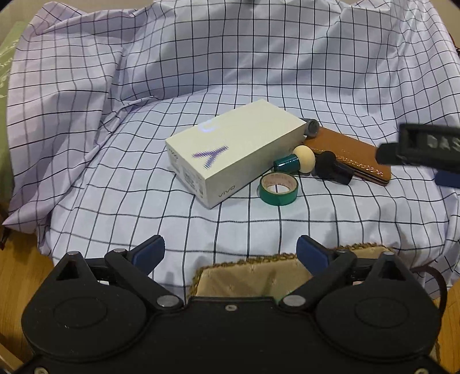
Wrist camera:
| the white box @ x=219, y=155 / the brown leather case @ x=358, y=155 distance | 0.214 m |
| the green tape roll depth (from camera) | 0.240 m |
| the green tape roll aperture needed | 0.045 m |
| more remote of the white box and the brown leather case | the brown leather case |
